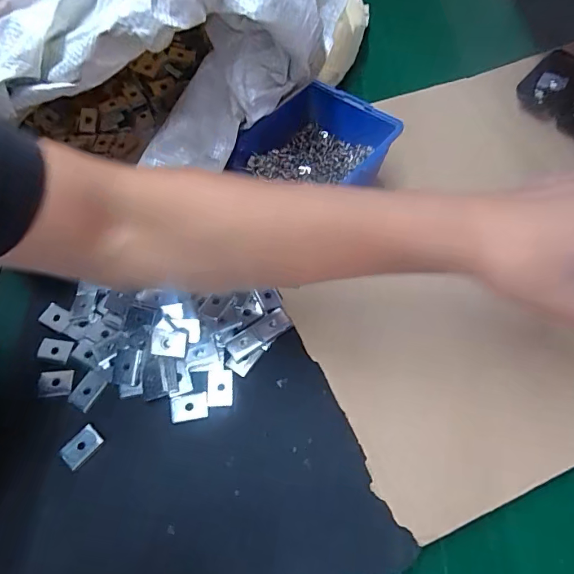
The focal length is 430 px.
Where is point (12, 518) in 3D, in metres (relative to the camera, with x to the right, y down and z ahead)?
(-0.196, 0.165, 0.307)

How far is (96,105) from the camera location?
481 mm

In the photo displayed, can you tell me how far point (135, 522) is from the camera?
300 mm

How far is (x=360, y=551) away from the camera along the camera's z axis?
0.921ft

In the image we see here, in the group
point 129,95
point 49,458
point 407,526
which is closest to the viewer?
point 407,526

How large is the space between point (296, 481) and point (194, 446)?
80 millimetres

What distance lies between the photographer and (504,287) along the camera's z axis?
25.1 centimetres

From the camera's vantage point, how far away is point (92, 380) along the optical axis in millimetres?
346

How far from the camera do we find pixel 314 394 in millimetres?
334

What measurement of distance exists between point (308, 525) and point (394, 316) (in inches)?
6.92

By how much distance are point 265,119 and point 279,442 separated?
0.909ft

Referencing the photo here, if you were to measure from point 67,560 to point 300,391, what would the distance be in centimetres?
19.7

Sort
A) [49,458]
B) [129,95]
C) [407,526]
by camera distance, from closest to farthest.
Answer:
[407,526] < [49,458] < [129,95]

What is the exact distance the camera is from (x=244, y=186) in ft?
0.863

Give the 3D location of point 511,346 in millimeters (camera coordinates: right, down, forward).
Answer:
(179, 47, 342)

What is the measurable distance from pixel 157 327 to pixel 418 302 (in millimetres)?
221

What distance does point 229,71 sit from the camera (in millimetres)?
346

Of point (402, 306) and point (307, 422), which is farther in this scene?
point (402, 306)

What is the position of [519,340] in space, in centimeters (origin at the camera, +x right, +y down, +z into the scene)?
(18.6, 4.3, 34.4)

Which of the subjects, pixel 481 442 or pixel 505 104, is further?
pixel 505 104

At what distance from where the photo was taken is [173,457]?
0.317m

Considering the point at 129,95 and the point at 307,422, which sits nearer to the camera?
the point at 307,422

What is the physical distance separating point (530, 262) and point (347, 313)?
16.1cm
